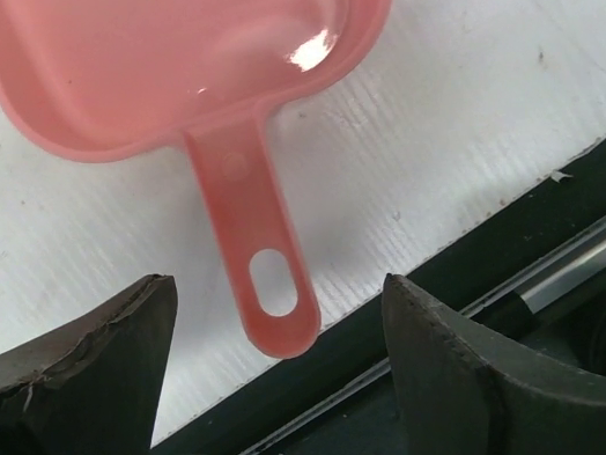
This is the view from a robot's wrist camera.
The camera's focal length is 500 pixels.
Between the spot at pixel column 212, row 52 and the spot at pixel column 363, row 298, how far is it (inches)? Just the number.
4.5
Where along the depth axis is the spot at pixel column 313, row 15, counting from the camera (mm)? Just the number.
186
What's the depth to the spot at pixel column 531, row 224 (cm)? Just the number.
21.6
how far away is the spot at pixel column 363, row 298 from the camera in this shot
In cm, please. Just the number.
21.1
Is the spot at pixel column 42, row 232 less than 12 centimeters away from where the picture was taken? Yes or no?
No
